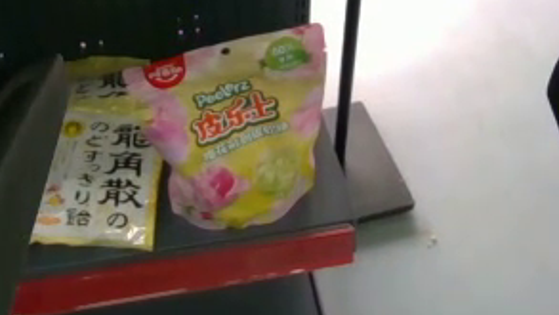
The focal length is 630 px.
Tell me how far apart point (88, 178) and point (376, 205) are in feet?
2.56

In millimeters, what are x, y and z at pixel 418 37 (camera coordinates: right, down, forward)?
(369, -319, 1658)

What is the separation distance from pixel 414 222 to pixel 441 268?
0.352ft

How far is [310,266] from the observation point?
2.185ft

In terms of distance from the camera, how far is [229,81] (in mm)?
537

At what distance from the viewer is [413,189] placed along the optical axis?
1383 millimetres

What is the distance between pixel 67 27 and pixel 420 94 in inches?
39.30

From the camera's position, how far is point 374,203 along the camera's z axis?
1.32m

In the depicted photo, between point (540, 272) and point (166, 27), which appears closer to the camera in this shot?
point (166, 27)

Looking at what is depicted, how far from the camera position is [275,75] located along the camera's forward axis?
544 mm

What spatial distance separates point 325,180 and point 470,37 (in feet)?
3.74

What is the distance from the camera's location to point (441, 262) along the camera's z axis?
1.29 metres

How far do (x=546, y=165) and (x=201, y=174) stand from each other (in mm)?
1088

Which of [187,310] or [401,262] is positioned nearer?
[187,310]

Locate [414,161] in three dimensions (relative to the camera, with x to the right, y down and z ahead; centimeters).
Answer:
(30.3, 0.7, 142.7)

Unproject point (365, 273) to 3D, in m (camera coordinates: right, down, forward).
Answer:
(0.168, 0.226, 1.264)

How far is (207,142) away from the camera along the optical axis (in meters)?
0.56

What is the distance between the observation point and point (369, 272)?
1268mm

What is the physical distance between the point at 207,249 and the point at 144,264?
0.06m

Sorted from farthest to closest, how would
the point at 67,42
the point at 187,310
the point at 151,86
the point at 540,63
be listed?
the point at 540,63 > the point at 187,310 > the point at 67,42 > the point at 151,86

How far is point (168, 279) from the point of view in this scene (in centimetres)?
63.9

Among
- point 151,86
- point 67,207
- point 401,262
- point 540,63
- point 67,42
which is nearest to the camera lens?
point 151,86

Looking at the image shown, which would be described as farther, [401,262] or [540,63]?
[540,63]
